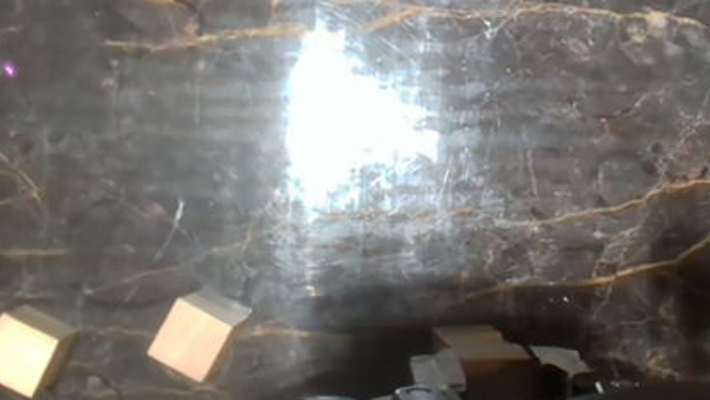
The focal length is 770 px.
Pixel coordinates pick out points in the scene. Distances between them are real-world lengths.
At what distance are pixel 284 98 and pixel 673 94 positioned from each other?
0.130 metres

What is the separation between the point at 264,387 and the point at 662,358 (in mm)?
133

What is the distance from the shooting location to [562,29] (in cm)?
26.0

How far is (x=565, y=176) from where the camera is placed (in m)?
0.259

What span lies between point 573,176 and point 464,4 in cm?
6.9

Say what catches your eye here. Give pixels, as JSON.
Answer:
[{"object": "held block", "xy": [481, 347]}]

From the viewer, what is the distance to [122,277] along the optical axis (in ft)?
0.849

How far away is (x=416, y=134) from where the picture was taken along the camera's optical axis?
0.851 feet

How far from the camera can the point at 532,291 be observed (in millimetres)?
259

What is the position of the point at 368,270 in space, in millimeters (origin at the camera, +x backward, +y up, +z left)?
(-259, -24, -5)

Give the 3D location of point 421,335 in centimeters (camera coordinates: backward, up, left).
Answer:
(-25.9, -4.5, -2.2)

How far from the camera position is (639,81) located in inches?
10.22

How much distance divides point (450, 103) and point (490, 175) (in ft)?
0.090

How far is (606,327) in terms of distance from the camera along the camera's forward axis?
0.849ft

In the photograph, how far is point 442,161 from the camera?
25.9cm
